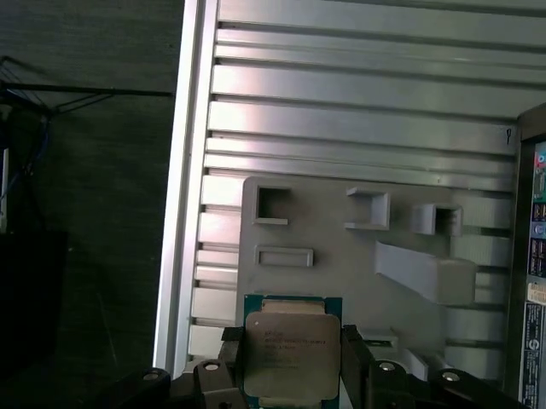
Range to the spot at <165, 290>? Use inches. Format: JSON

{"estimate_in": 14.1}

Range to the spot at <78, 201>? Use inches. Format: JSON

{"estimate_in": 48.0}

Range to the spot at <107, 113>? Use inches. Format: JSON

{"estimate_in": 48.5}

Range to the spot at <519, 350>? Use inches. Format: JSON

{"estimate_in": 13.3}

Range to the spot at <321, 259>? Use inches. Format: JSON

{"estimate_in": 13.8}

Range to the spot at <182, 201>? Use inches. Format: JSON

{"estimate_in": 14.3}

